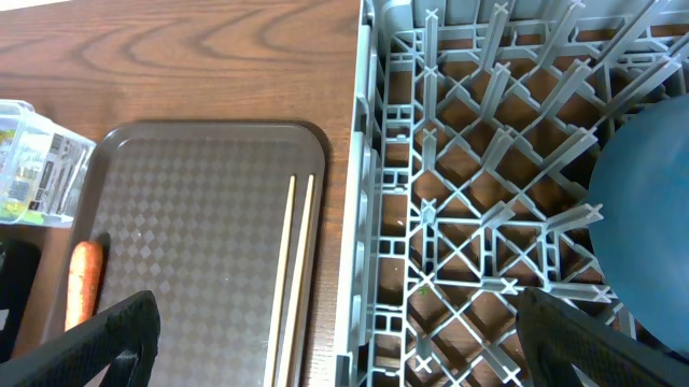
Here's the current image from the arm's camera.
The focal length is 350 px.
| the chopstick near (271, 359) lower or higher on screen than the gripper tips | lower |
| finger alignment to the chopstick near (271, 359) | left by 6.8 cm, then down by 21.4 cm |
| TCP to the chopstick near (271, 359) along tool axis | 16.5 cm |
